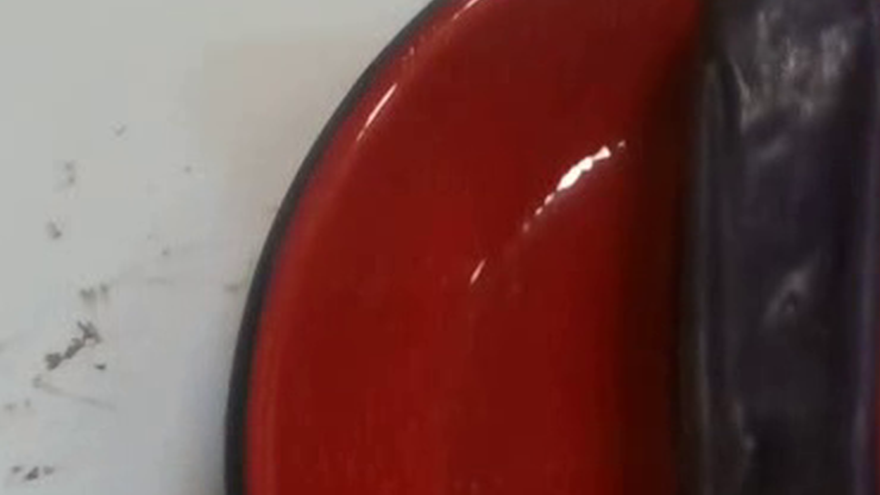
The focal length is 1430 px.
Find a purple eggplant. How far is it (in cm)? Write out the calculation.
Location: (793, 450)
Endpoints: (681, 421), (876, 415)
Size in the image = sqrt((876 - 681)^2 + (421 - 415)^2) = 195 px
Physical size ≈ 3.0 cm
Depth = focal length * physical size / size in the image = 1430 * 3.0 / 195 = 22.0 cm
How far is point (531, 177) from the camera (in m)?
0.272
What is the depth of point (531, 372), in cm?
26.0
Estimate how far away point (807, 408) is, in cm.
22.5
